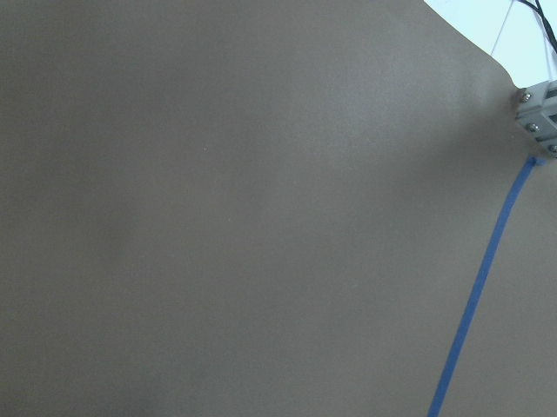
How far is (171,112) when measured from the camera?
0.239 metres

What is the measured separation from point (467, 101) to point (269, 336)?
0.243 m

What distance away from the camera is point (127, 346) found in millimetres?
224

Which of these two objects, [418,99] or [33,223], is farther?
[418,99]

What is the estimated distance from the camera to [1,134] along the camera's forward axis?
0.206 metres

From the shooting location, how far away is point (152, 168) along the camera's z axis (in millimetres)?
233

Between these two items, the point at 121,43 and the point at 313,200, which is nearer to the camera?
the point at 121,43

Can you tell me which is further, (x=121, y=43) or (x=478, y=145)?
(x=478, y=145)

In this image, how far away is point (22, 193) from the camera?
0.684 ft

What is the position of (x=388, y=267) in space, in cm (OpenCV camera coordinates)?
(8.0, 4.1, 29.2)

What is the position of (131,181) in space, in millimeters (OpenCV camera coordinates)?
(-83, -16, 229)

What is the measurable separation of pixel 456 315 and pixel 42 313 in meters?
0.282

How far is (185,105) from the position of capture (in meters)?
0.242

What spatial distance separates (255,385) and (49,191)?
164mm

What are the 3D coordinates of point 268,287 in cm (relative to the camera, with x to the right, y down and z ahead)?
(-0.6, 5.0, 25.7)

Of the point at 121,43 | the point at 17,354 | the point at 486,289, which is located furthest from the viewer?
the point at 486,289

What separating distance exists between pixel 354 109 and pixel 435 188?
0.296 ft

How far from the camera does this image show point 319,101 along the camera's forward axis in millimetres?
276

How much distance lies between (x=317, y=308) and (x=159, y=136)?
0.486ft

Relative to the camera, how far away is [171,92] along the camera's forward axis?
0.239 meters

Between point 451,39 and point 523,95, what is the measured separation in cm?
8.1

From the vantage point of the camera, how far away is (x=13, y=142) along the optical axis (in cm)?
20.8

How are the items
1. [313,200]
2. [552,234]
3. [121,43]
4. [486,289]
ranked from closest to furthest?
[121,43], [313,200], [486,289], [552,234]
